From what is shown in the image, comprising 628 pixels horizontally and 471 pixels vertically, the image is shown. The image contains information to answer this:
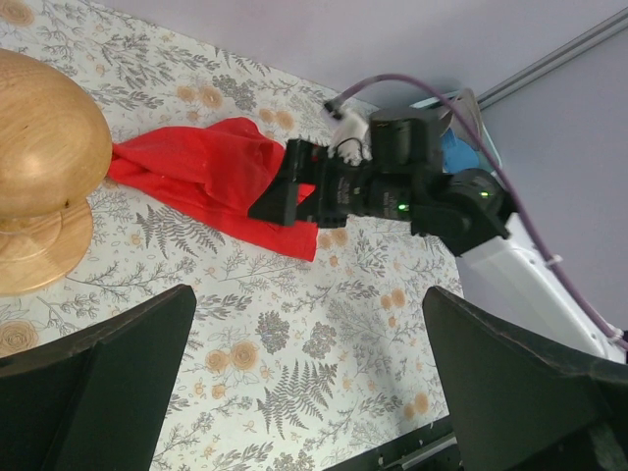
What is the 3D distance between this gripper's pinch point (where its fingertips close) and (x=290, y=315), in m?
0.47

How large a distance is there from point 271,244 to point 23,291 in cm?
32.0

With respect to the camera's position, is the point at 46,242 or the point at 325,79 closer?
the point at 46,242

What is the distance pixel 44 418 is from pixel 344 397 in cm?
60.6

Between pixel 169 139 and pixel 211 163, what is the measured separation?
64 mm

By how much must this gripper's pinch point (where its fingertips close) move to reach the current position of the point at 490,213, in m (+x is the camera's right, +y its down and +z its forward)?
(0.169, -0.044, 0.213)

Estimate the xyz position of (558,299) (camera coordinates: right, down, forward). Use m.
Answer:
(0.234, 0.057, 0.365)

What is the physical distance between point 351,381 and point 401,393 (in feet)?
0.41

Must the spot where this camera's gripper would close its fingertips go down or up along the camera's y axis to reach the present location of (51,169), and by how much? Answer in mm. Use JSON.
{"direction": "up", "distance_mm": 65}

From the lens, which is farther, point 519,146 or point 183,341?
point 519,146

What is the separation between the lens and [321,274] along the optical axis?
0.66 m

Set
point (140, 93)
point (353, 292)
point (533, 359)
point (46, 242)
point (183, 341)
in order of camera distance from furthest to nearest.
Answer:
point (353, 292), point (140, 93), point (46, 242), point (183, 341), point (533, 359)

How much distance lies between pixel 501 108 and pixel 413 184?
0.69 metres

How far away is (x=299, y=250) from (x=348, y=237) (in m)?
0.14

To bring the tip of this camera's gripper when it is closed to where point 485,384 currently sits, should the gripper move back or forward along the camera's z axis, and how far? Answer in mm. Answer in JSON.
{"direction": "back", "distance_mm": 53}

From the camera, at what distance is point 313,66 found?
29.53 inches

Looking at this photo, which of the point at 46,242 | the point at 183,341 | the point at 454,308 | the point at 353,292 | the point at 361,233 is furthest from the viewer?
the point at 361,233

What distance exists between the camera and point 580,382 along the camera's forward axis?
0.06m

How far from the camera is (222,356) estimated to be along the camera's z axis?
1.691 feet

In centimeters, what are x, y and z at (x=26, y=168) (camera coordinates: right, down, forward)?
(-18.3, -4.6, 23.7)

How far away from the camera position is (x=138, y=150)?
1.590ft

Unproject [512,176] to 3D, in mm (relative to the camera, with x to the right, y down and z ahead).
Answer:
(466, -153, 902)

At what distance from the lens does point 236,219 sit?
0.57 m

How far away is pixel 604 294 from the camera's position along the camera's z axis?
0.76 m

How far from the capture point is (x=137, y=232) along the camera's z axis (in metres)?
0.49

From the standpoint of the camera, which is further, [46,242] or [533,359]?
[46,242]

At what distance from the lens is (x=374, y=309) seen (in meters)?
0.72
